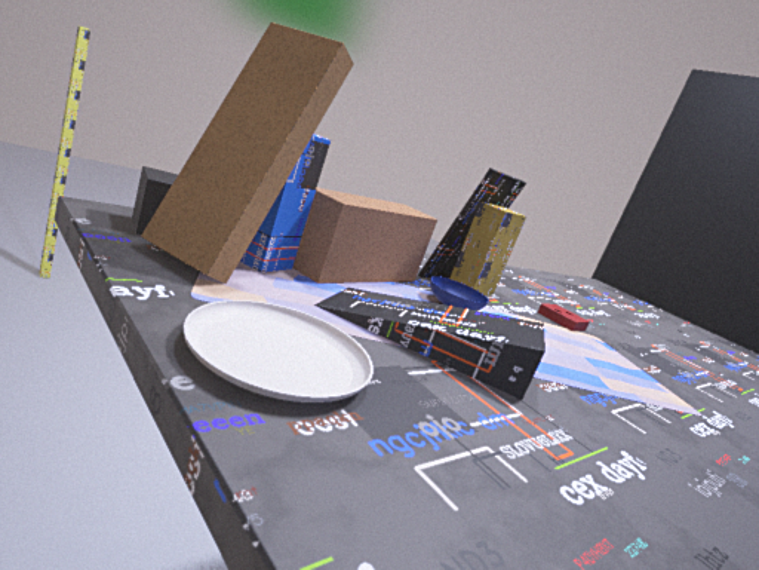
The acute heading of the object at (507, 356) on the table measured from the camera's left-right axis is 18 degrees.
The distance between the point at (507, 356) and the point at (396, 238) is 241 millimeters.
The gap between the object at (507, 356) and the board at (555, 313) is 252 millimeters.
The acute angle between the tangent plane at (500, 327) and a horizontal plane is 13 degrees.
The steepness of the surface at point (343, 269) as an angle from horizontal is 90 degrees.
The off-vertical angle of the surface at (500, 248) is 0 degrees.
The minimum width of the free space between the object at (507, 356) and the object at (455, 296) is 69 millimeters.
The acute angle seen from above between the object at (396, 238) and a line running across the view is 50 degrees.
